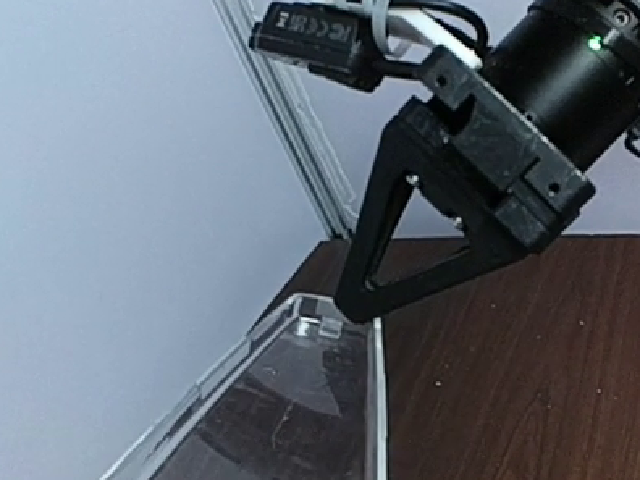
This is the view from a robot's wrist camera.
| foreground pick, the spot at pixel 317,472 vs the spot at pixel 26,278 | the spot at pixel 317,472 |
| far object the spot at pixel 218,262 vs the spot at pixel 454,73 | the spot at pixel 218,262 |
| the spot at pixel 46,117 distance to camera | 56 centimetres |
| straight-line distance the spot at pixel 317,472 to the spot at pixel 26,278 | 50 centimetres |
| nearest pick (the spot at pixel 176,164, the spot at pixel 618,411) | the spot at pixel 618,411 |
